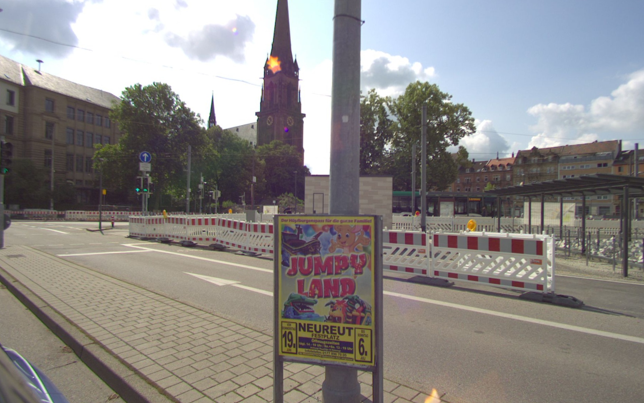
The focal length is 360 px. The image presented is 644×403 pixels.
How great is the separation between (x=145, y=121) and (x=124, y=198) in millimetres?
23262

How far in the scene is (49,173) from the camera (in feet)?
169

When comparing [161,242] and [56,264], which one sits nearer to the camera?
[56,264]

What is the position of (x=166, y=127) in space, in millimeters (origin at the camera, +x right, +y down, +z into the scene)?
(-23343, -10743, 53798)

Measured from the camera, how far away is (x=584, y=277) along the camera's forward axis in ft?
26.9

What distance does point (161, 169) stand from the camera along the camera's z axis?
52468 millimetres

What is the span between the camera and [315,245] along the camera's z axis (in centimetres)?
1500

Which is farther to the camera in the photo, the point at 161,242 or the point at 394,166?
the point at 394,166

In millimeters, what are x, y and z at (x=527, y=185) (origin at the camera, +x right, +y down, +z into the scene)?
(8022, -609, 13987)

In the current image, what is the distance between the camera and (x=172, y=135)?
60.6m

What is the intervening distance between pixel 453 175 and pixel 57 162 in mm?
63372

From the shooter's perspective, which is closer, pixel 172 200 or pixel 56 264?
pixel 56 264

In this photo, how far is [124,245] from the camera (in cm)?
1490

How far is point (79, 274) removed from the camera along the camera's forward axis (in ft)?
23.0

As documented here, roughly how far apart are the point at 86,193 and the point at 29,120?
14.5 m

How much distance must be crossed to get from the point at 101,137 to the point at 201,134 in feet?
79.9

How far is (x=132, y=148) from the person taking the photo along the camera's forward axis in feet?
179

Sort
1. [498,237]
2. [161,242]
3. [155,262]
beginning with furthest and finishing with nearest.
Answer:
[161,242], [155,262], [498,237]

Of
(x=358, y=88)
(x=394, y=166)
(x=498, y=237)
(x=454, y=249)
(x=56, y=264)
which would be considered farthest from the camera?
(x=394, y=166)

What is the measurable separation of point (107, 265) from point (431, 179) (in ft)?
158

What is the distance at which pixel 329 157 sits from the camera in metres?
2.16

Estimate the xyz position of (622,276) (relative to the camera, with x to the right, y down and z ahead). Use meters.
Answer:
(7.91, 1.91, 9.46)

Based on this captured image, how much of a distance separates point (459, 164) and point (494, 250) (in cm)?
5254
